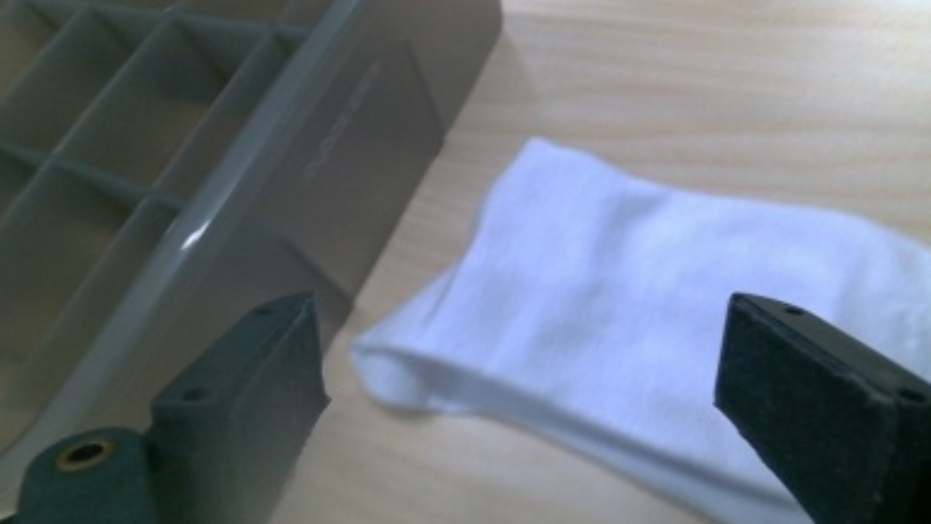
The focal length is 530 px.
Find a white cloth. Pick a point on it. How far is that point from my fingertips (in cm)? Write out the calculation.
Where the fingertips would meet: pixel (513, 318), depth ≈ 11.2 cm
White cloth: pixel (561, 335), depth ≈ 14.3 cm
Forward = object depth − fingertip depth = 14.3 − 11.2 = 3.1 cm
Right of the fingertips ≈ 1.5 cm
Down from the fingertips ≈ 0.7 cm
Total distance = √(forward² + right² + down²) = √(3.1² + 1.5² + 0.7²) = 3.5 cm
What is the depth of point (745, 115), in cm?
17.8
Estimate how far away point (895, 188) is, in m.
0.15
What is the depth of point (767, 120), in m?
0.17
